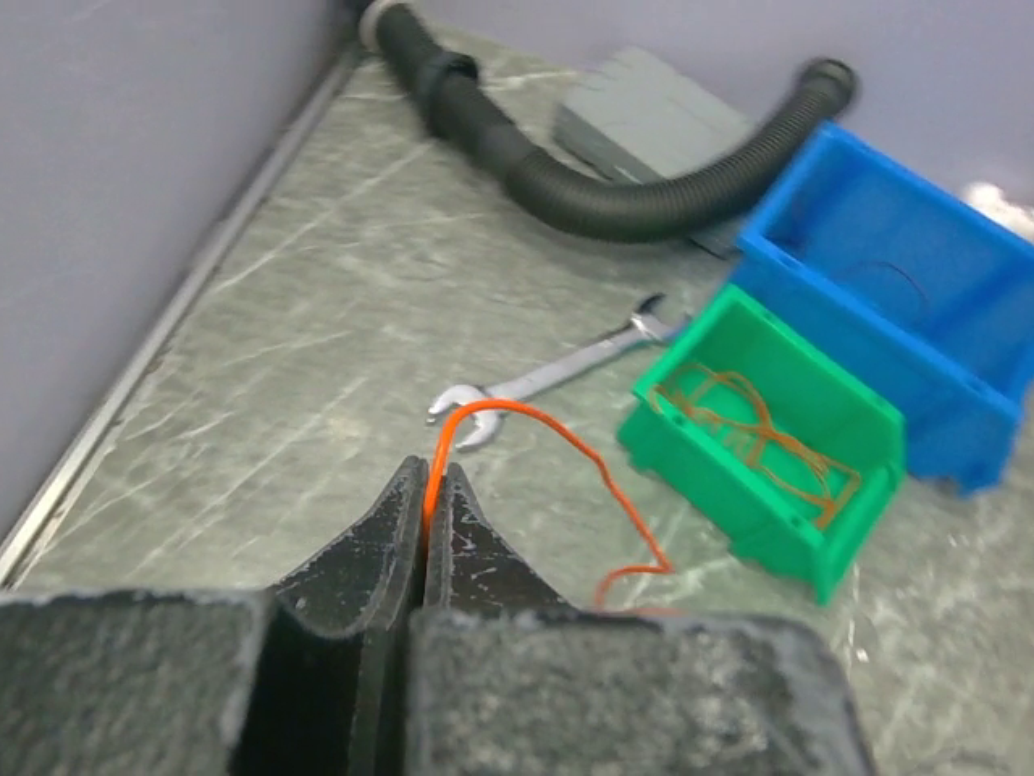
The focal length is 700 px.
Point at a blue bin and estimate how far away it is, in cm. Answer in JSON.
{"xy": [913, 290], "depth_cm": 55.8}
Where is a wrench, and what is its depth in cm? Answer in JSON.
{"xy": [647, 330], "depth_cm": 54.0}
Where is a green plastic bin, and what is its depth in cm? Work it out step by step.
Position in the image: (828, 411)
Edge pixels: (657, 360), (872, 526)
Size in the image = sqrt((872 - 657)**2 + (526 - 360)**2) = 272 px
Physical size ~ 18.2 cm
Distance = focal length * physical size / size in the image = 700 * 18.2 / 272 = 46.8 cm
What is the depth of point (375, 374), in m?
0.502
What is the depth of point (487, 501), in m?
0.470
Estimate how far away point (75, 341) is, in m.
0.450
